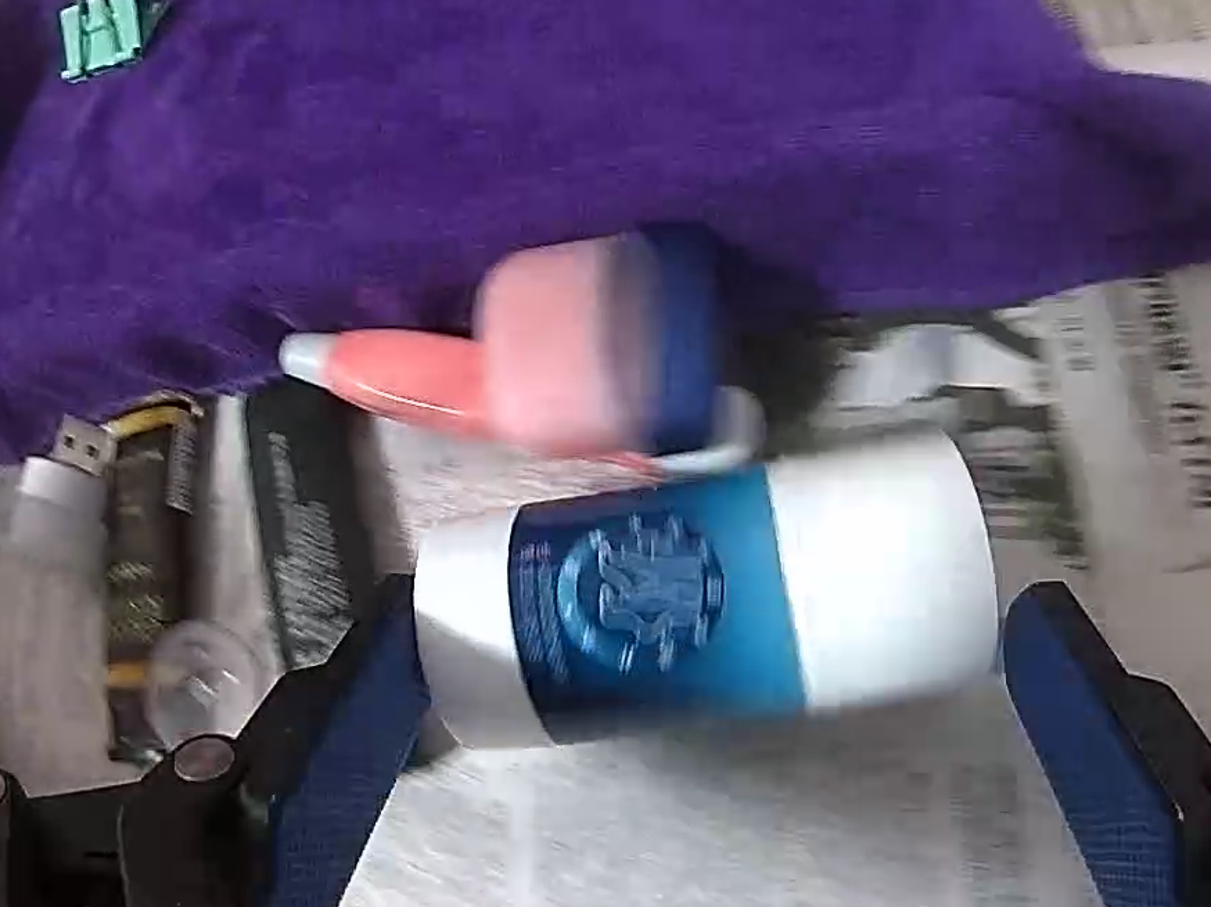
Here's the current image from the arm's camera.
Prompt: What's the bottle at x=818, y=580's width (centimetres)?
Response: 3.1

